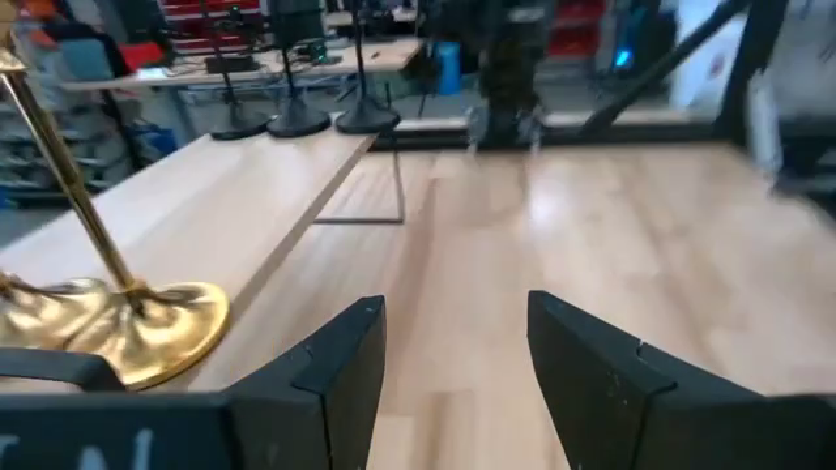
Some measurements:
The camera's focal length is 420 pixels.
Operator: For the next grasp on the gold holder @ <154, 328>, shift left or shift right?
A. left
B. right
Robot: A
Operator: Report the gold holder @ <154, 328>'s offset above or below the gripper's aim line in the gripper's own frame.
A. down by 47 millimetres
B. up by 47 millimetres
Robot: A
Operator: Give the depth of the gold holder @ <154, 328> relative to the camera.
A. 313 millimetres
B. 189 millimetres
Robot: B
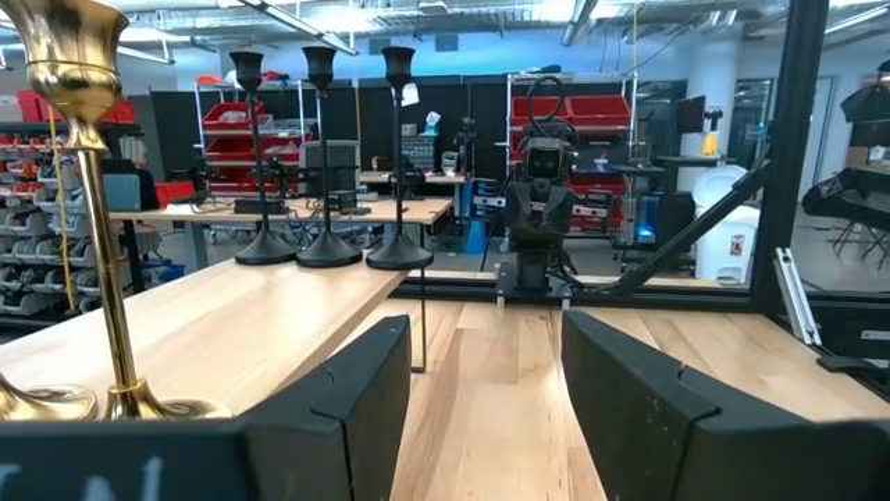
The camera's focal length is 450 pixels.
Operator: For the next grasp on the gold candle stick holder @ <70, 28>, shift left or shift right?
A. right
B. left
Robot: B
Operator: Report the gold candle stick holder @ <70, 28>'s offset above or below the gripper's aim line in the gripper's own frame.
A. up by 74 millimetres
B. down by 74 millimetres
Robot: A
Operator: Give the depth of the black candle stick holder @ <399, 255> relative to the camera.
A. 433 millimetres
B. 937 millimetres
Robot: A
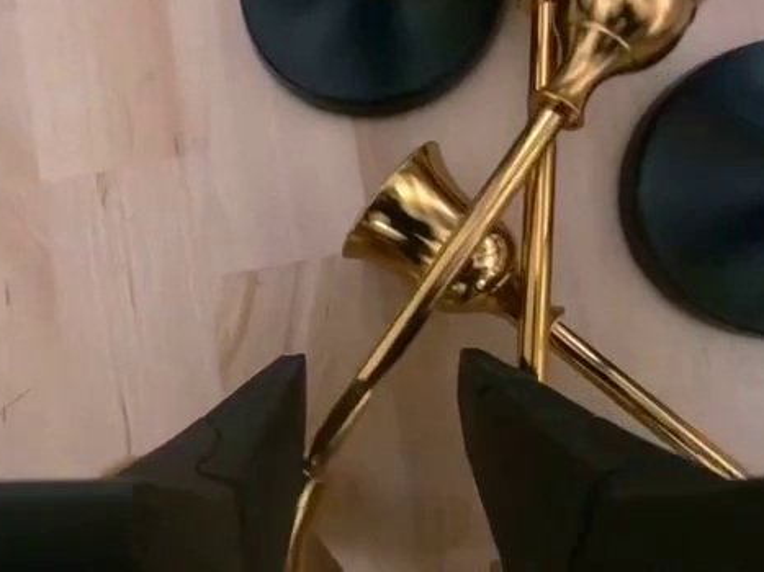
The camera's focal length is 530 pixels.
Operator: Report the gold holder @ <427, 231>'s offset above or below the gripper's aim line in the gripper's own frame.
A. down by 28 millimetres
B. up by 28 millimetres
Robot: B
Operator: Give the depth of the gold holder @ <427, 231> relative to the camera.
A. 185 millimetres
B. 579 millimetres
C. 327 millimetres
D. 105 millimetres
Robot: D
